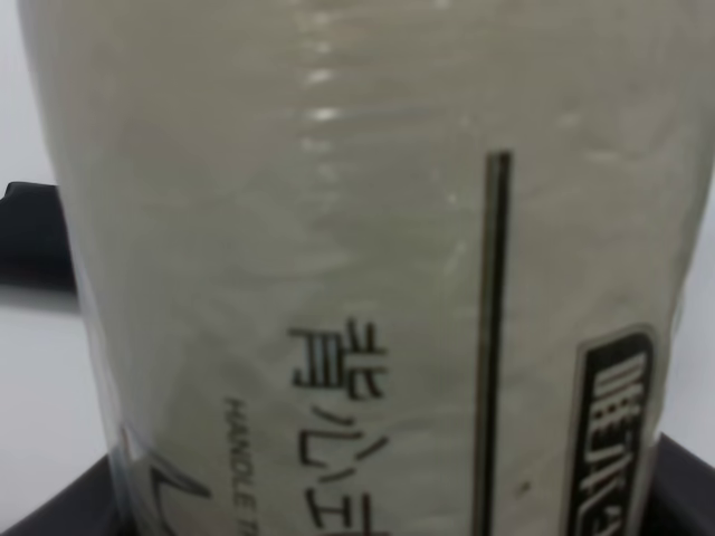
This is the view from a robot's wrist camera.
What's the z-distance of the surface at (x=25, y=479) from the camera (metres)? A rough figure will do. Return JSON.

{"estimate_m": 0.38}

Compute the depth of the surface at (x=24, y=469) in camera coordinates. (in metres) A rough figure will do. Return JSON.

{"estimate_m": 0.39}

So which is further, the surface at (x=62, y=338) or the surface at (x=690, y=444)? Return JSON.

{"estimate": "surface at (x=62, y=338)"}

